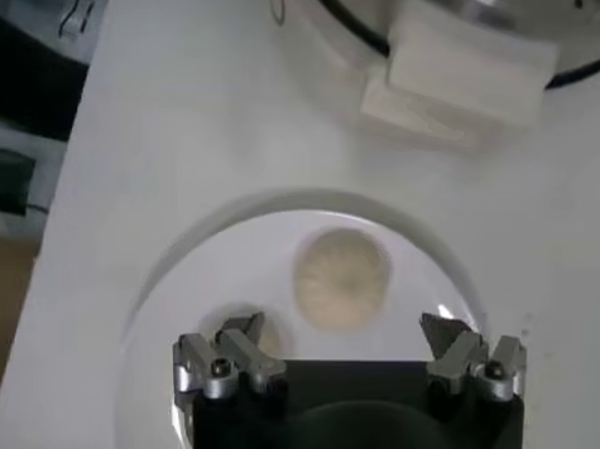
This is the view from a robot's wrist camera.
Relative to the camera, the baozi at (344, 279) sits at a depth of 35.8 cm.
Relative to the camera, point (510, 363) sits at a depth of 14.5 cm.
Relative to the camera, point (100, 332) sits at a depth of 35.7 cm.
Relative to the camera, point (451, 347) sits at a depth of 16.7 cm.
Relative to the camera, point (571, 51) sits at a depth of 19.9 cm.
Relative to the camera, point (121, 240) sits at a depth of 36.7 cm.
